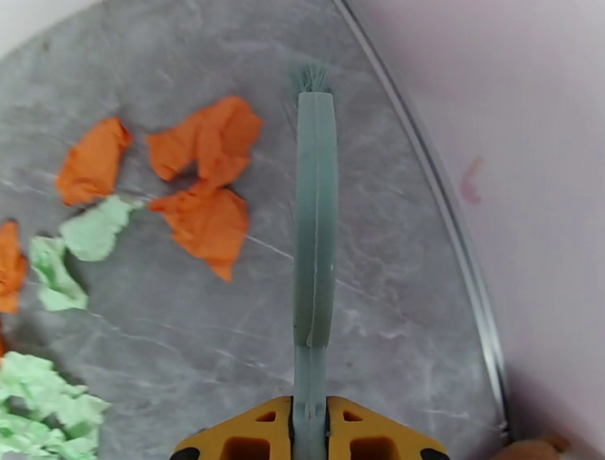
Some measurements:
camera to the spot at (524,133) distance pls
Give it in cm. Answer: 24.9
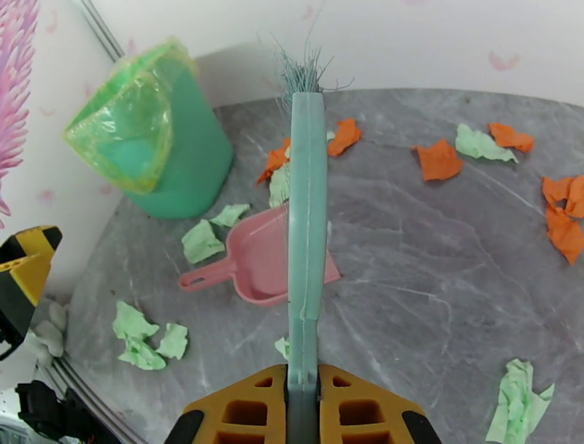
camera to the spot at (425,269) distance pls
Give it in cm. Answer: 33.6
